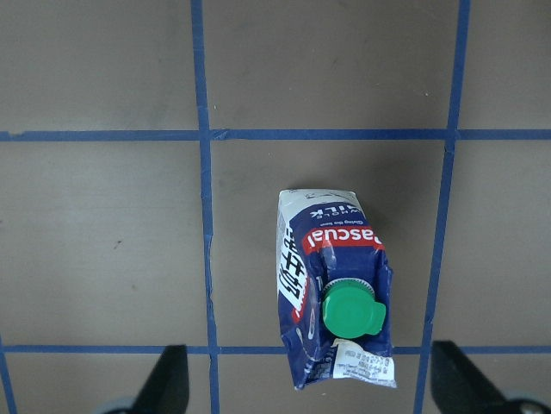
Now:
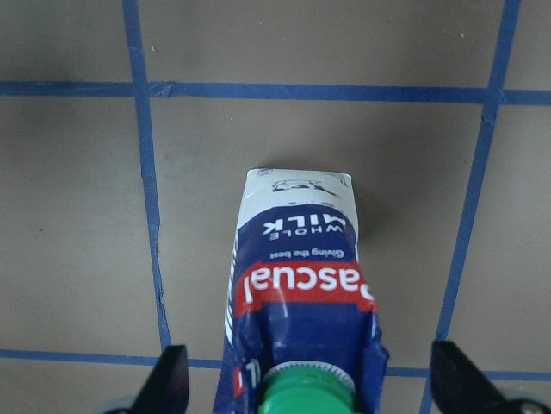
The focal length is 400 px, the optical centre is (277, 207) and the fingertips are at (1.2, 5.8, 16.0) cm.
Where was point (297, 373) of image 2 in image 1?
[343, 283]
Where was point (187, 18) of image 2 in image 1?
[239, 87]
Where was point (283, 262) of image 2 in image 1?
[329, 227]
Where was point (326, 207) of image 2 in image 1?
[347, 203]
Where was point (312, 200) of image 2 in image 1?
[337, 200]
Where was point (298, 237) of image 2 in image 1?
[334, 216]
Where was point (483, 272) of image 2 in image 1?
[456, 264]
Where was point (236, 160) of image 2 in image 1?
[271, 184]
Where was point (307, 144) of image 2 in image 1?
[323, 171]
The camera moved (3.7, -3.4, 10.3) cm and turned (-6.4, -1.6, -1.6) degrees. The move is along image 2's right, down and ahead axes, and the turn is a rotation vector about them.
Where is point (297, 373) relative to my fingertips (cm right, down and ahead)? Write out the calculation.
Same point in image 1: (343, 283)
Lens distortion: small
With the camera's turn undone = (343, 283) rotated by (6.4, 1.6, 1.6) degrees = (352, 240)
Shift in y = 240 - 373 = -133 px
Pixels from centre = 240 - 207 = 33 px
Depth = (focal length · move down - pixels from centre · move ahead) / shift = (400 · (-3.4) - 33 · 10.3) / (-133) = (-1360 - 339.9) / (-133) = -1699.9 / (-133) = 12.8 cm
Right of the camera = (x - centre x) · depth / focal length = (297 - 277) · 12.8 / 400 = 0.6 cm
Down from the camera = (y - centre y) · depth / focal length = (373 - 207) · 12.8 / 400 = 5.3 cm
Offset = (right, down, depth) - fingertips = (0.6, 5.3, 12.8) - (1.2, 5.8, 16.0) = (-0.6, -0.5, -3.2) cm
Would the fingertips close on that exact spot? maybe
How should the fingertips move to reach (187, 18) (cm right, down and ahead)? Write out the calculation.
Same point in image 1: (239, 87)
Lens distortion: small
With the camera's turn undone = (239, 87) rotated by (6.4, 1.6, 1.6) degrees = (253, 36)
Shift in x = 253 - 187 = 66 px
Pixels from centre = 253 - 277 = -24 px
Depth = (focal length · move right - pixels from centre · move ahead) / shift = (400 · 3.7 - (-24) · 10.3) / 66 = (1480 - (-247.2)) / 66 = 1727.2 / 66 = 26.2 cm
Right of the camera = (x - centre x) · depth / focal length = (187 - 277) · 26.2 / 400 = -5.9 cm
Down from the camera = (y - centre y) · depth / focal length = (18 - 207) · 26.2 / 400 = -12.4 cm
Offset = (right, down, depth) - fingertips = (-5.9, -12.4, 26.2) - (1.2, 5.8, 16.0) = (-7.1, -18.2, 10.2) cm
Would the fingertips close on that exact spot? no
